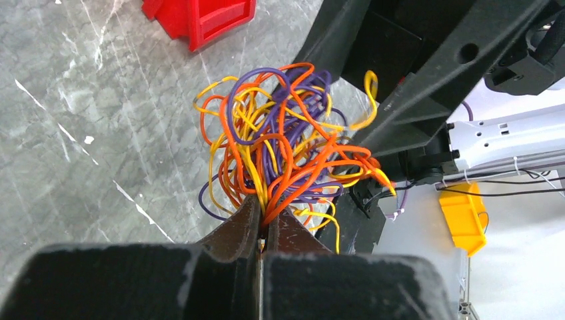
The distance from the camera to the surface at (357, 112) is 22.6 in.
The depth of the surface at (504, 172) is 27.6 in.
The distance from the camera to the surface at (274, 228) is 3.7 in.
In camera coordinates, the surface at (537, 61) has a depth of 8.5 in.
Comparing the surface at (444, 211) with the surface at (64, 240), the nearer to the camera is the surface at (64, 240).
